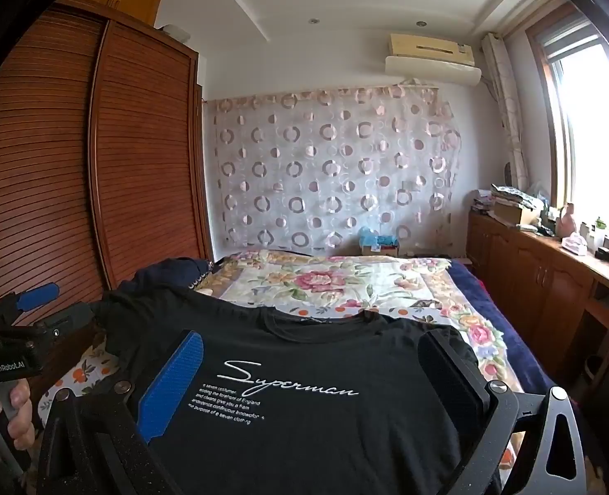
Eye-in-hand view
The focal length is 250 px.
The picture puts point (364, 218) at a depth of 2.08 m.
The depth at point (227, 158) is 2.12 m.
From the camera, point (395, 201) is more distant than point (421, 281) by 0.83 m.
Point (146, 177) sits 0.94 m from the camera.
